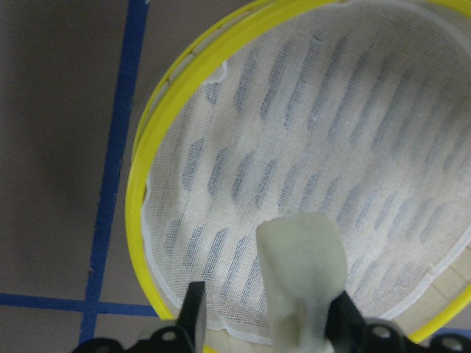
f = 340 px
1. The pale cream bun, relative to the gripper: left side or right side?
Right.
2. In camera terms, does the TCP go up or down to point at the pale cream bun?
Up.
